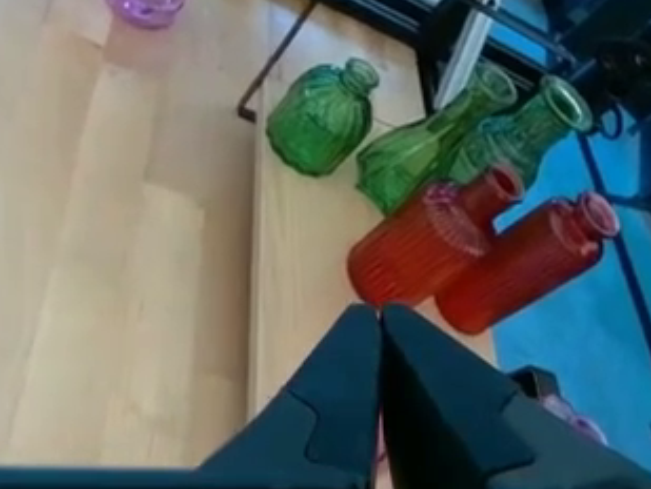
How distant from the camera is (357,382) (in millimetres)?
77

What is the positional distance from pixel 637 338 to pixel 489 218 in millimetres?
2129

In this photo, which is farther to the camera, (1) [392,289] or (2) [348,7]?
(2) [348,7]

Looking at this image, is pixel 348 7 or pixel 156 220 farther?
pixel 348 7

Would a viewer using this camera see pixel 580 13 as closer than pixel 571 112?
No

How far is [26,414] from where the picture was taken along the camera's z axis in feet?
1.174

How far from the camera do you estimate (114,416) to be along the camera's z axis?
0.384m

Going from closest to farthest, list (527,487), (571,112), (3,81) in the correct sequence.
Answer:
1. (527,487)
2. (3,81)
3. (571,112)

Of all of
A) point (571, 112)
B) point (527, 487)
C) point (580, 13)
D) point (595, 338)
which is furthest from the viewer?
point (580, 13)

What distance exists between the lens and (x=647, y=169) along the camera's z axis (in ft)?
9.903

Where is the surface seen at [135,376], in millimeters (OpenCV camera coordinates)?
(-111, 77, 401)

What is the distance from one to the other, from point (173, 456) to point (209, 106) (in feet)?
0.910

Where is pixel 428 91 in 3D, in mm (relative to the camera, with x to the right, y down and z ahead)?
(112, -168, 742)

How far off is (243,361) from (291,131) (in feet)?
0.531

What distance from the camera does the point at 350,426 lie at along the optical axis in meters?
0.067

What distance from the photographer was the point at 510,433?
66 mm

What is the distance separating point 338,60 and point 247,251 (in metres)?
0.273

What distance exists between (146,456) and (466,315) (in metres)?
0.239

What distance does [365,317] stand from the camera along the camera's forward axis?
0.325 ft

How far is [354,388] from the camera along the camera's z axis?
0.075 meters

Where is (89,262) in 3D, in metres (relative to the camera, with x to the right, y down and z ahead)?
(-0.147, 0.011, 0.420)

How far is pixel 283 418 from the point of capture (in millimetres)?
68

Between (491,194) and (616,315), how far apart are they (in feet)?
6.897
